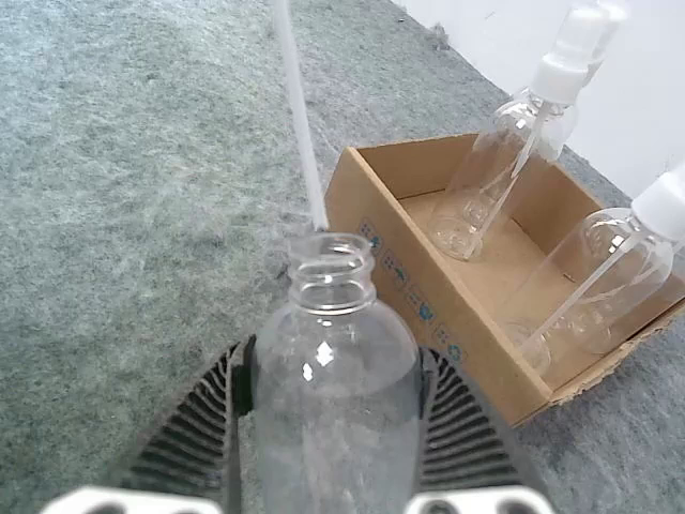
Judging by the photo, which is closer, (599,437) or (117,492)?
(117,492)

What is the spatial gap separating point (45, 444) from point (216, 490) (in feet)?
0.382

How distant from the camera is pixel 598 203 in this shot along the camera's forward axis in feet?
1.045

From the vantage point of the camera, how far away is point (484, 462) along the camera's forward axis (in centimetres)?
8.7

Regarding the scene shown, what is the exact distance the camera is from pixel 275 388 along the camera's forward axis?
0.369ft

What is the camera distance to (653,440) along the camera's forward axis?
24.0 cm

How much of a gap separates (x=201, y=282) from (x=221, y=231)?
0.031 meters

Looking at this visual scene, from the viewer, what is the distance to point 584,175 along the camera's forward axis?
18.82 inches

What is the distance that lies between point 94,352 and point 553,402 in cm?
17.7

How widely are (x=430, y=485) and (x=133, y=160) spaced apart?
224mm

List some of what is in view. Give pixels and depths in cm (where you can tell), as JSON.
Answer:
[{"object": "tube", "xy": [299, 129]}, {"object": "cardboard box", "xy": [417, 289], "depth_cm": 23.3}]

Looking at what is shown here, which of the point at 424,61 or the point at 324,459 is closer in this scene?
the point at 324,459

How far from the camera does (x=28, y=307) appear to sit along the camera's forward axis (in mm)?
189

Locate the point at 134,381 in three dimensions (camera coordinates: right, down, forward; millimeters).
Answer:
(-83, 47, 185)

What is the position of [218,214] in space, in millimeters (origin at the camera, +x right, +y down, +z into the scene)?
(-67, -22, 243)

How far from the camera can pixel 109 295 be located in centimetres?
20.2

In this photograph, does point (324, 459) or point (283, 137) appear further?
point (283, 137)

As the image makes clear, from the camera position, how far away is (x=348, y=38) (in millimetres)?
504
